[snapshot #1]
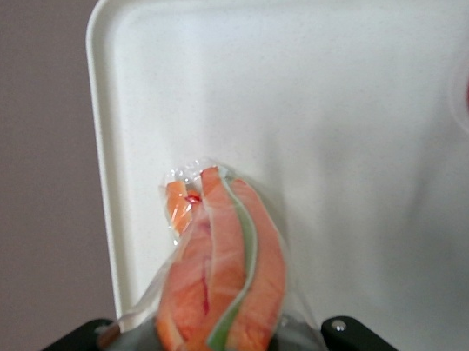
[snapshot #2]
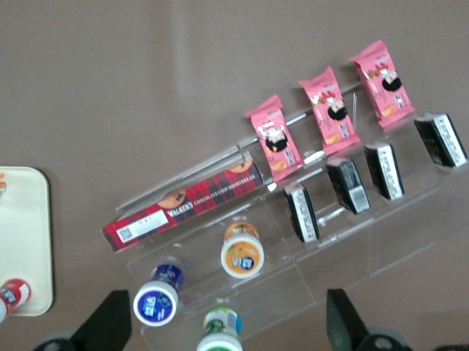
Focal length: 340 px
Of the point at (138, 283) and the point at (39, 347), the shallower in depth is the point at (39, 347).
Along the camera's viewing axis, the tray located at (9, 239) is 24 inches out.
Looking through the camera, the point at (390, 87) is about 20 inches away.
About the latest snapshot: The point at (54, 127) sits 23 inches from the camera.
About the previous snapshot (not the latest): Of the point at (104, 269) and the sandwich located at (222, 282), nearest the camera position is the sandwich located at (222, 282).
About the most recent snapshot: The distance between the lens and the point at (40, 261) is 24 inches.
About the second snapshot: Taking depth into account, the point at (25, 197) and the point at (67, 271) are 6 inches apart.
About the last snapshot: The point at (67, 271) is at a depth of 24 inches.
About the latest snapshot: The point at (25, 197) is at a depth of 23 inches.
